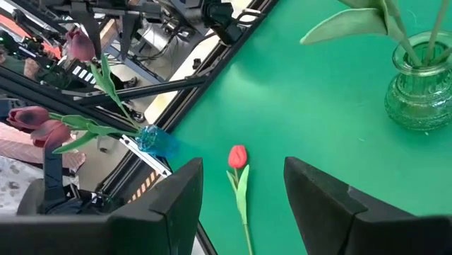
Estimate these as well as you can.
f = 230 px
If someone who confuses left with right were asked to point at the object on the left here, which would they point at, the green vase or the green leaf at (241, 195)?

the green vase

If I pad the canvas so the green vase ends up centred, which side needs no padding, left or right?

left

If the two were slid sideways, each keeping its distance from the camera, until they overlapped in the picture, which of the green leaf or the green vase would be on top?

the green vase

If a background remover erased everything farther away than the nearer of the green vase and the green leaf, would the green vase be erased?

no

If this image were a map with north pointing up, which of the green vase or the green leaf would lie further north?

the green vase

